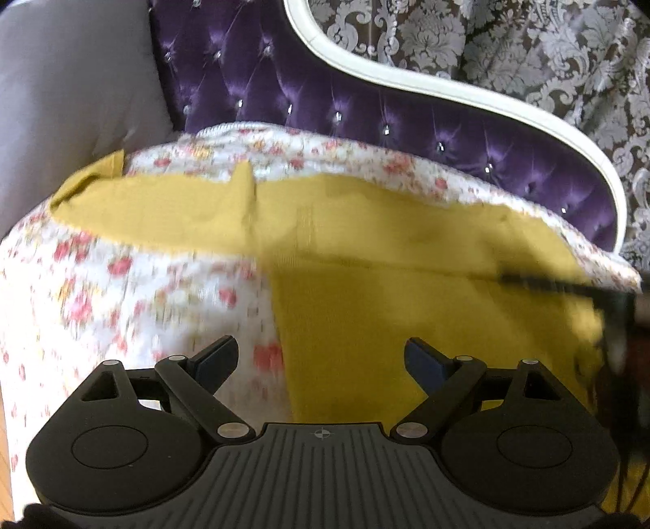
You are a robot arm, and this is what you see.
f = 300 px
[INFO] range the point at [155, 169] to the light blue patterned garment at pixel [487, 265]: no light blue patterned garment visible
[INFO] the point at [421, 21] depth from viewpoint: 0.391 meters
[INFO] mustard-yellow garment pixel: [366, 252]
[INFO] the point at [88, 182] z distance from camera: 0.287 meters
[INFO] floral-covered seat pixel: [122, 293]
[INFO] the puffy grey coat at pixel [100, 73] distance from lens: not in this picture
